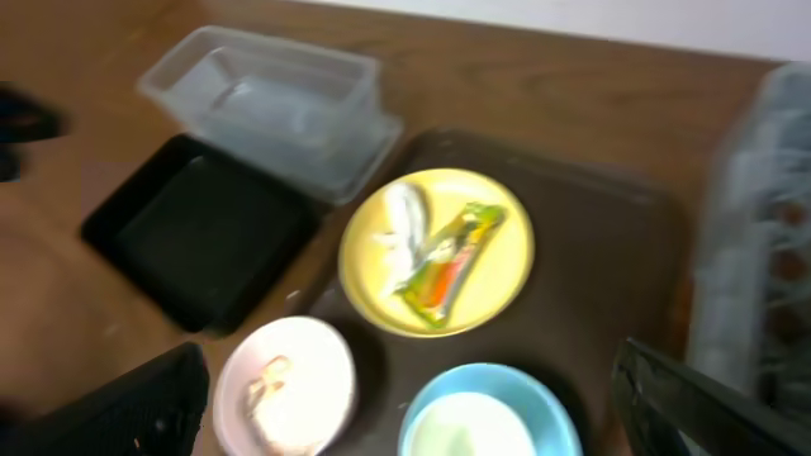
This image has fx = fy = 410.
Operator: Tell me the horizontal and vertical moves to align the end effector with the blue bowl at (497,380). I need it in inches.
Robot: right 2.8 in; down 6.6 in
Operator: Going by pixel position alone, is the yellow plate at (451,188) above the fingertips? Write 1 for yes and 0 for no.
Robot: 1
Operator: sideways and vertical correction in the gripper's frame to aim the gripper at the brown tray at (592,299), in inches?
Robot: right 6.6 in; down 5.4 in
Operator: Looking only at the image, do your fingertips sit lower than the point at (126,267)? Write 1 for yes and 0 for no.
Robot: 1
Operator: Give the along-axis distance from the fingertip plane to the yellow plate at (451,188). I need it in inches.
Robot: about 13.9 in
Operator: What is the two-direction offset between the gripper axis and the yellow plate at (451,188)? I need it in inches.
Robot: right 2.0 in; down 3.0 in
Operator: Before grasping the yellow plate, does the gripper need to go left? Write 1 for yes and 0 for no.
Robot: 0
